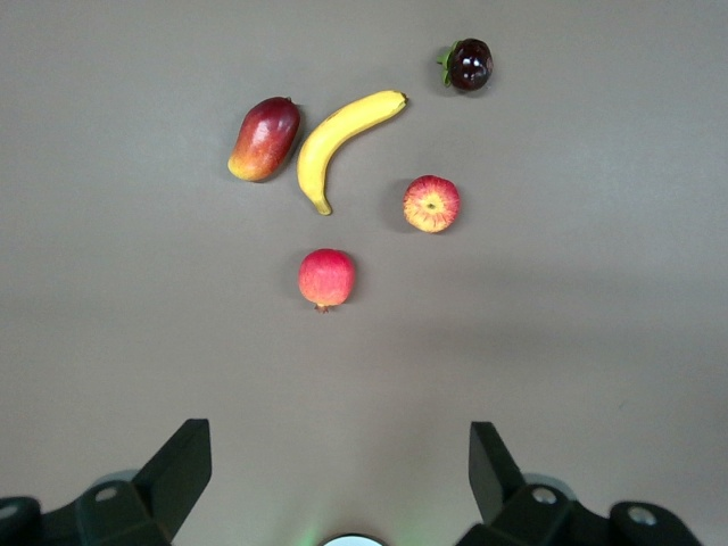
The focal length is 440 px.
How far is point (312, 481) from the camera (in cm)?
70.1
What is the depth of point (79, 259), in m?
0.65
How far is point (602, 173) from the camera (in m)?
0.60
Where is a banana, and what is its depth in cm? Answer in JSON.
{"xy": [342, 134], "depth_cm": 57.7}
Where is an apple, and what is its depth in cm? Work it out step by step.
Pixel: (431, 205)
Edges: (404, 195), (458, 213)
Span in pixels = sqrt((458 - 404)^2 + (213 - 195)^2) = 57 px
Real span: about 7.3 cm
Depth = focal length * real span / span in pixels = 440 * 7.3 / 57 = 56.4 cm
